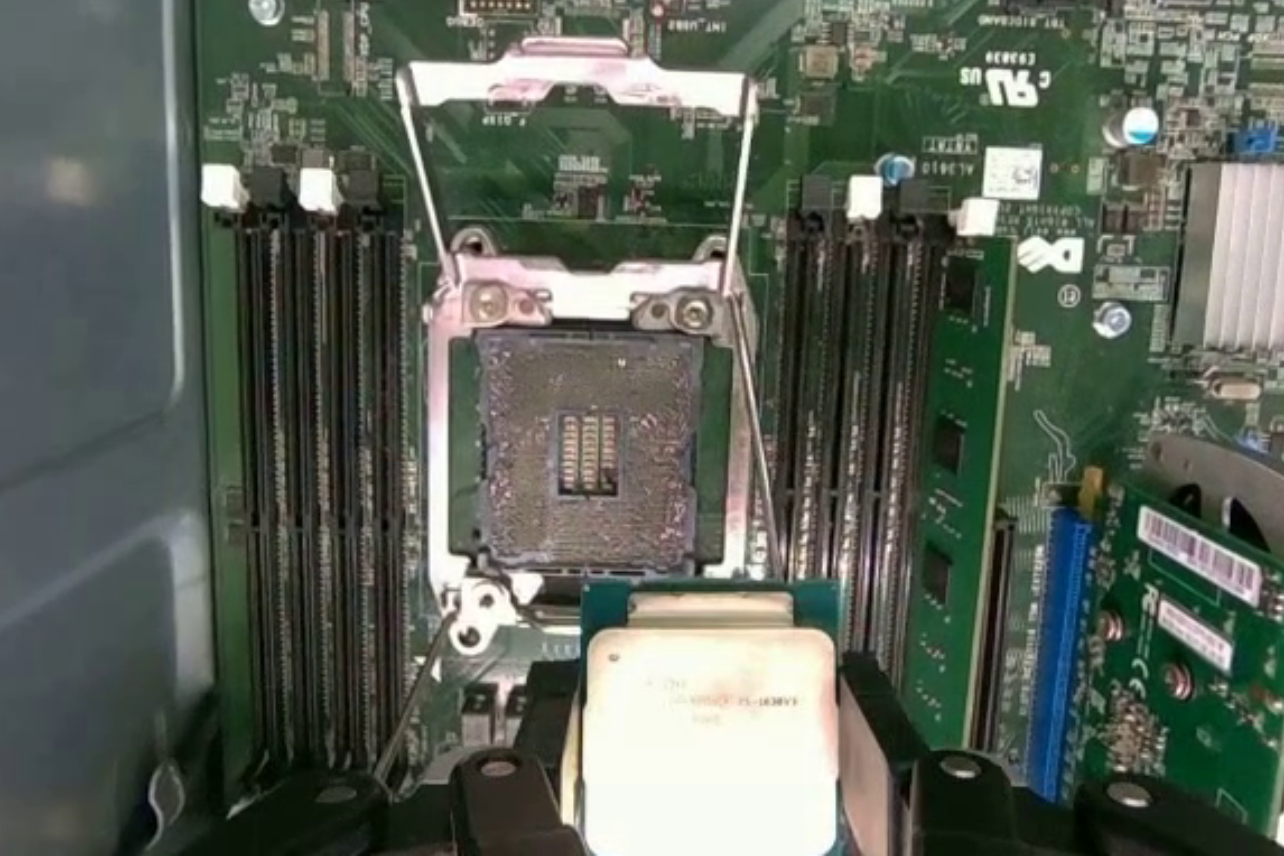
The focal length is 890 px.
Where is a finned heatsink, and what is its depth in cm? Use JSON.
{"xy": [1280, 238], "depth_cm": 19.2}
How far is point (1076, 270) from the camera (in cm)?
20.5
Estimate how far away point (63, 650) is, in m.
0.166
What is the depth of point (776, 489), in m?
0.209
